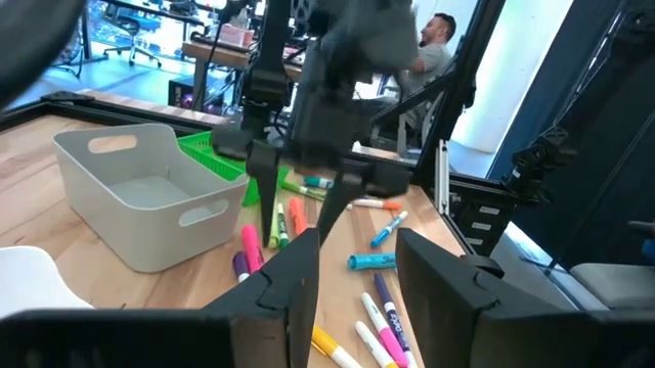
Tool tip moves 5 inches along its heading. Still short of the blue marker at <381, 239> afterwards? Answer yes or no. yes
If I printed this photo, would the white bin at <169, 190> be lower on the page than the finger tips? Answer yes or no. no
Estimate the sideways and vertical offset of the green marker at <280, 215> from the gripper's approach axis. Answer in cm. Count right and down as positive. (-7.9, 13.7)
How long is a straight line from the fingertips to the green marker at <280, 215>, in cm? 35.9
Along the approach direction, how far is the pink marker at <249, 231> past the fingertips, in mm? 256
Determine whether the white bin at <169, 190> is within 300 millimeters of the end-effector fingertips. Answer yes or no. no
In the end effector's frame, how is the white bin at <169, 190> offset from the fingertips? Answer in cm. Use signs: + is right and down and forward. (-23.5, 10.6, 33.3)
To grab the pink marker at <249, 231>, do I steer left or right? left
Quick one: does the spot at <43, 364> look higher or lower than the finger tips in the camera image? lower
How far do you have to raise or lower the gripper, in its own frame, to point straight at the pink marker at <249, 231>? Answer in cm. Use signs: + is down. 12.8
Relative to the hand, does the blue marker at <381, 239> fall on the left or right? right
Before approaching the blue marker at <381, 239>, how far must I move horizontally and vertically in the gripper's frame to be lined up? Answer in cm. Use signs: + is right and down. (6.1, 17.4)
